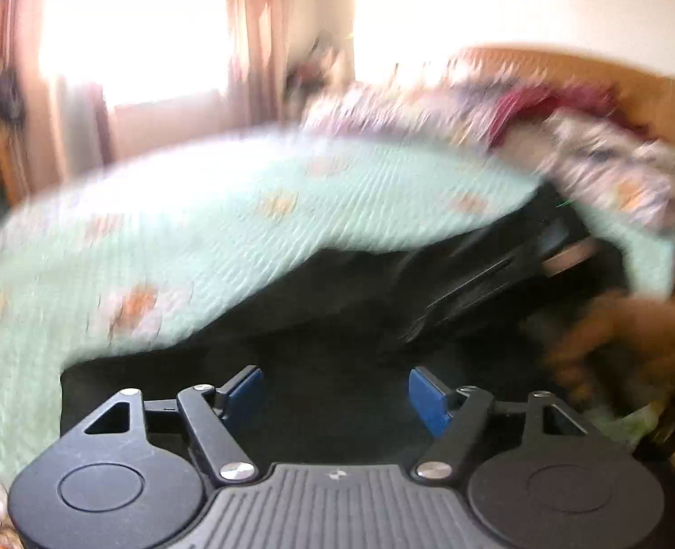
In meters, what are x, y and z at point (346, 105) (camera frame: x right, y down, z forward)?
(0.044, -0.827, 1.491)

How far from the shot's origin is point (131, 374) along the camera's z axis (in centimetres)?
20.3

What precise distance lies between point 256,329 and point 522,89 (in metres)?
1.102

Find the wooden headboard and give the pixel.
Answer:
(646, 96)

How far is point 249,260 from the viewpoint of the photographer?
1.335ft

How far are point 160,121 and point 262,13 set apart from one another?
3.669 feet

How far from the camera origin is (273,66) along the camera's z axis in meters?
2.131

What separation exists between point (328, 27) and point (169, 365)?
2896 millimetres

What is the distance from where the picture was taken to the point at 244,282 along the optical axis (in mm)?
363

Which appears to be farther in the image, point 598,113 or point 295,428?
point 598,113

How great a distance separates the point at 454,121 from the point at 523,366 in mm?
987

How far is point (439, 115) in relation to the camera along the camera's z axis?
3.391ft

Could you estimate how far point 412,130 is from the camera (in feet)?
3.772

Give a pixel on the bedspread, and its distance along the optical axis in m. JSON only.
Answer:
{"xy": [198, 217], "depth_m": 0.552}

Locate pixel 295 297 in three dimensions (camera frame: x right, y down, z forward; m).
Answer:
(-0.037, 0.020, 0.290)

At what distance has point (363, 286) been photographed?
12.18 inches

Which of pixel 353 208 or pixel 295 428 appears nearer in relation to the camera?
pixel 295 428

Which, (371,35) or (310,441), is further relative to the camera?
(371,35)

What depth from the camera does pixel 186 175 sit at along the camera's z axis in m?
0.870
